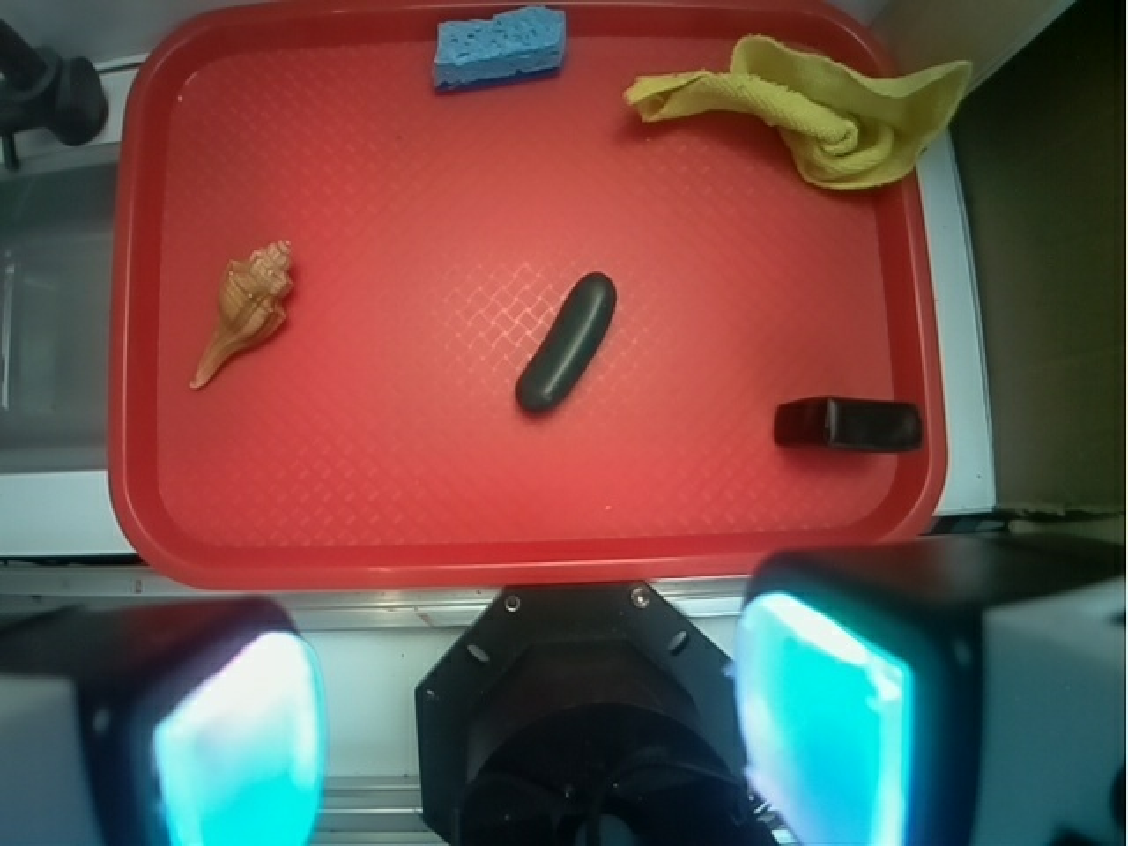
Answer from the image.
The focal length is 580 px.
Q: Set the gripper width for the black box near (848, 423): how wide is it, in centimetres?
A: 2.3 cm
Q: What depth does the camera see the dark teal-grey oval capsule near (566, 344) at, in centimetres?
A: 26.7 cm
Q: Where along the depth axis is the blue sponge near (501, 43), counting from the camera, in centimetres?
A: 27.9 cm
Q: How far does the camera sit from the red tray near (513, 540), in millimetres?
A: 280 mm
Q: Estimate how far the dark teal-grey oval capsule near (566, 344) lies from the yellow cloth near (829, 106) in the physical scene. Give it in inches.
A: 6.8 in
